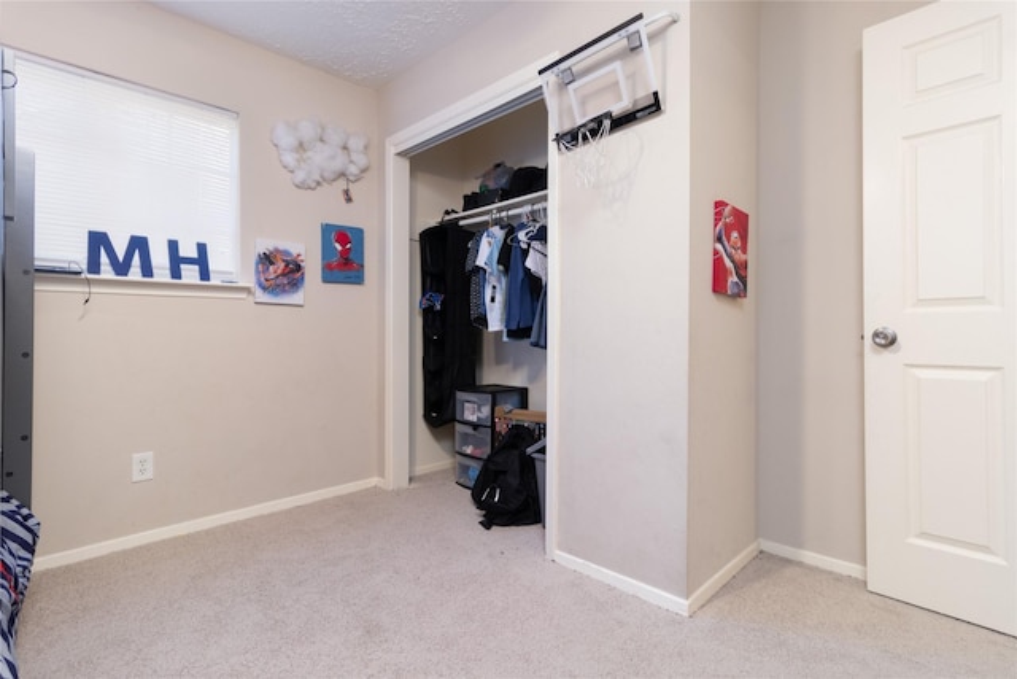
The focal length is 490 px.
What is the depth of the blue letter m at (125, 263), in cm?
201.0
